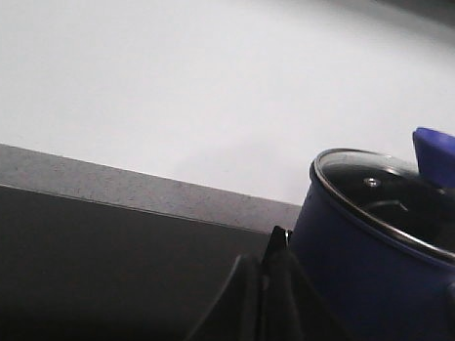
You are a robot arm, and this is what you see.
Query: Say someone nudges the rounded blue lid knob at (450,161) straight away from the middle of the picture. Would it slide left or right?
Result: Right.
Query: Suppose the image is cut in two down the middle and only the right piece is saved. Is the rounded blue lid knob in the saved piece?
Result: Yes.
